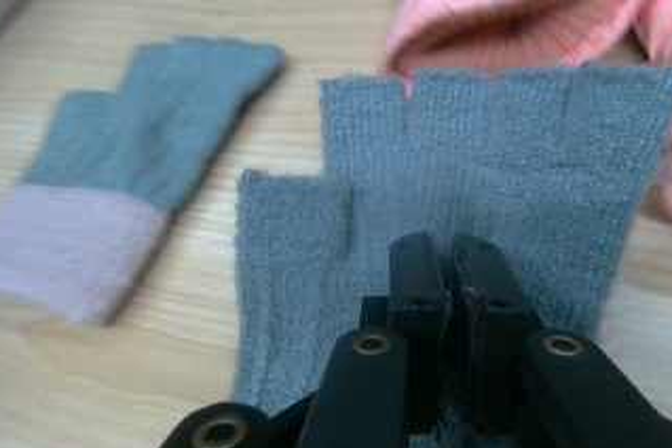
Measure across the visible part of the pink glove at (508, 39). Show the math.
Physical size ~ 8.6 cm
Endpoints: (387, 39), (618, 39)
Apparent size = 618 - 387 = 231 px
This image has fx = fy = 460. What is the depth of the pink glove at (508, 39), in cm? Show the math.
Depth = focal length * physical size / apparent size = 460 * 8.6 / 231 = 17.1 cm
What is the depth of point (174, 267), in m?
0.187
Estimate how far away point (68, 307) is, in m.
0.164
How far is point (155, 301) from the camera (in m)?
0.180
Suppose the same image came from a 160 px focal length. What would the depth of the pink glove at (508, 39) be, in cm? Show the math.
Depth = focal length * physical size / apparent size = 160 * 8.6 / 231 = 6.0 cm
